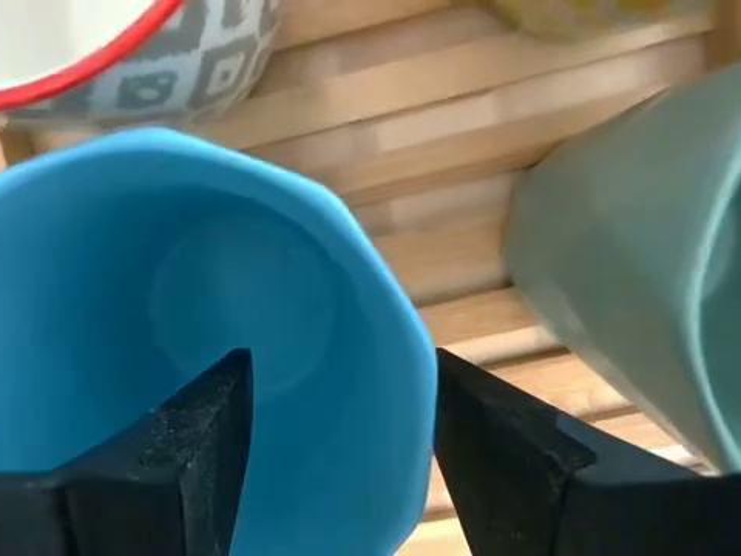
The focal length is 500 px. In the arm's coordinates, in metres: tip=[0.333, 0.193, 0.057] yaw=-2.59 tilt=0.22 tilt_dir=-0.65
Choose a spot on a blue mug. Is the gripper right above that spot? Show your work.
Blue mug: pixel (153, 309)
Spot straight below the gripper: (343, 317)
Error right in the image ≈ -0.061 m
Error up in the image ≈ 0.001 m
Image right, in the arm's axes = (cos(yaw), sin(yaw)) = (cos(-2.59), sin(-2.59)) = (-0.852, -0.524)
Image up, in the arm's axes = (-sin(yaw), cos(yaw)) = (0.524, -0.852)
Move = error right · image right + error up · image up = -0.061 · (-0.852, -0.524) + 0.001 · (0.524, -0.852) = (0.052, 0.031) m
Target = tip + move = (0.333, 0.193) + (0.052, 0.031) = (0.385, 0.224) m
Distance to move = √(0.052² + 0.031²) = 0.061 m
Lined up (within 0.02 m)? 0.061 ≥ 0.02, so no
